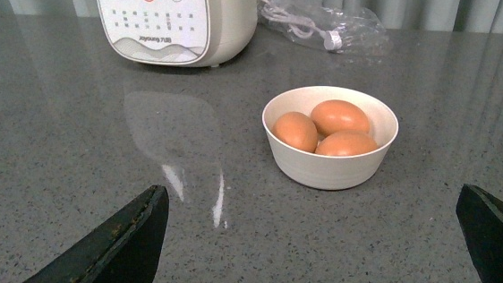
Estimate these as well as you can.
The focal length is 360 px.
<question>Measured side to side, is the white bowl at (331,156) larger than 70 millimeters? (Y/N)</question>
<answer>Y</answer>
